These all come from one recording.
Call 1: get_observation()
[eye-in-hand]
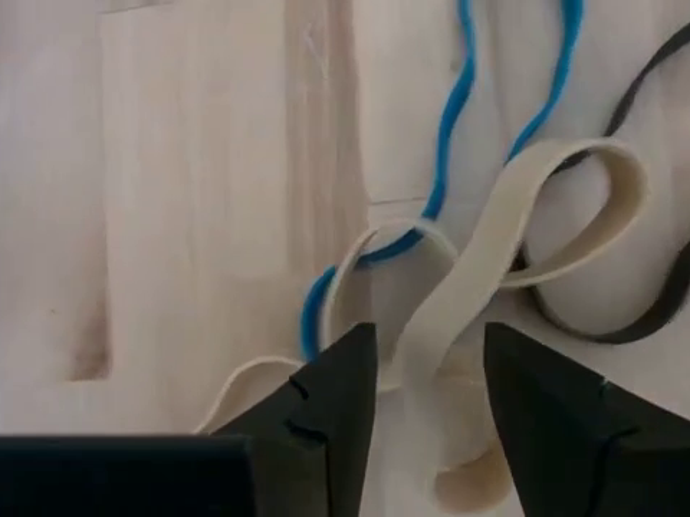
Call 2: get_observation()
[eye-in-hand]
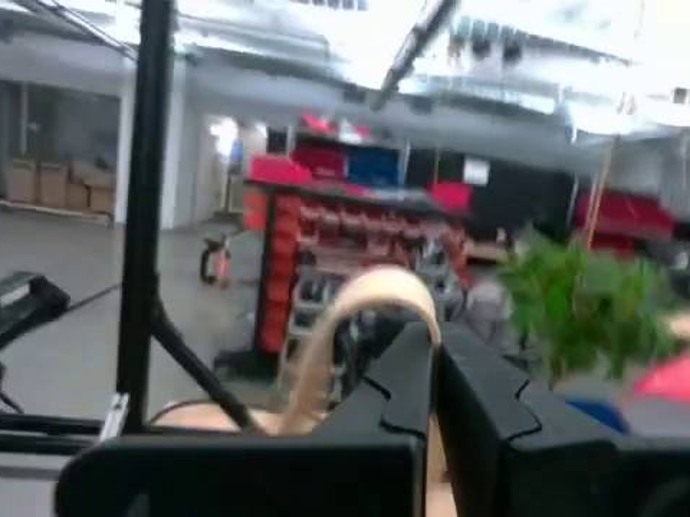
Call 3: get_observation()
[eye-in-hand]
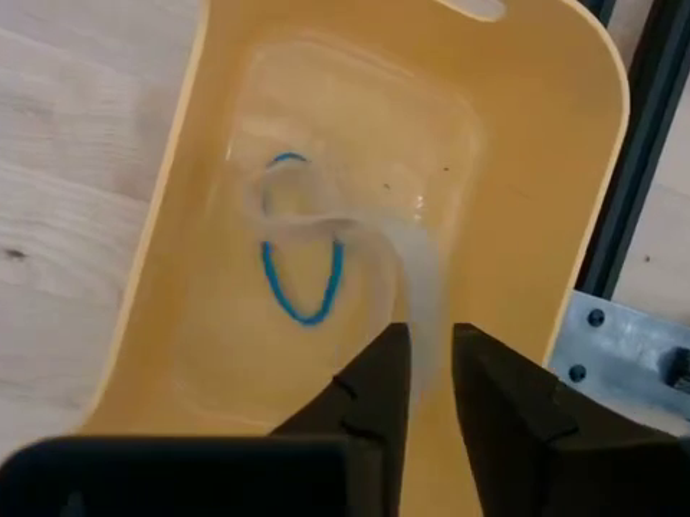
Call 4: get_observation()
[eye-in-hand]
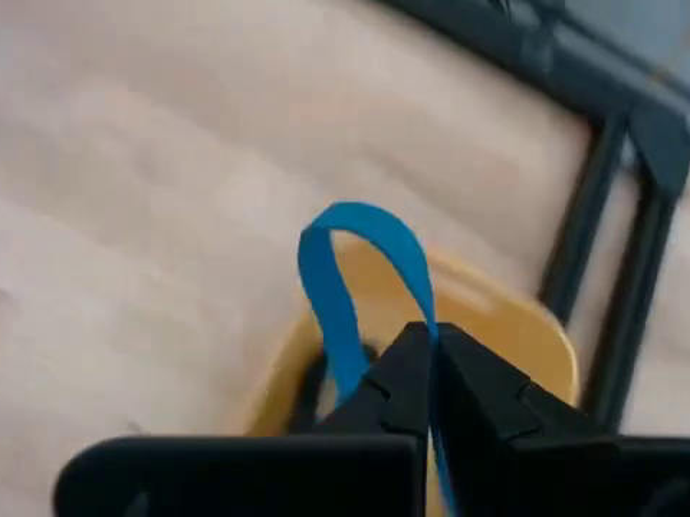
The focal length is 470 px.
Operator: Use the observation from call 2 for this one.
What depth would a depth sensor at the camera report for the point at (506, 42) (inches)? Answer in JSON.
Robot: {"estimate_in": 143.2}
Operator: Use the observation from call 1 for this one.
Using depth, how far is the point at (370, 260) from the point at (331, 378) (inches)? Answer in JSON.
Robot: {"estimate_in": 2.9}
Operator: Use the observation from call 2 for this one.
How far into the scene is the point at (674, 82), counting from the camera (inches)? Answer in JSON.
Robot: {"estimate_in": 147.0}
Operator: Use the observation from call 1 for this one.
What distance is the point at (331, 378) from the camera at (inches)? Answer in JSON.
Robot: {"estimate_in": 3.0}
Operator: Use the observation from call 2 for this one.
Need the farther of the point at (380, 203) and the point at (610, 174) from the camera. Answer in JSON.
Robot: {"estimate": "point at (610, 174)"}
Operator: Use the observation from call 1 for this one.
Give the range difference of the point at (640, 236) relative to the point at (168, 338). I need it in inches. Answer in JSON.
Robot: {"estimate_in": -1.2}
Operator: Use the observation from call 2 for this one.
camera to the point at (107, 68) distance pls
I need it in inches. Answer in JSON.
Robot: {"estimate_in": 188.0}
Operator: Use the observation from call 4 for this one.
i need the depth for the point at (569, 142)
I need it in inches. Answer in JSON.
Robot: {"estimate_in": 13.6}
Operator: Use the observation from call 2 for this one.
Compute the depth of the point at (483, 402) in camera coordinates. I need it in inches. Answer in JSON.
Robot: {"estimate_in": 2.6}
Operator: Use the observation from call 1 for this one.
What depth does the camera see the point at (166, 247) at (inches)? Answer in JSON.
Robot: {"estimate_in": 6.3}
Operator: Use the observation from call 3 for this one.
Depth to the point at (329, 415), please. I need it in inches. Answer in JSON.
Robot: {"estimate_in": 2.5}
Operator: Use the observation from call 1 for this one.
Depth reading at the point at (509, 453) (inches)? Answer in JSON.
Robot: {"estimate_in": 3.4}
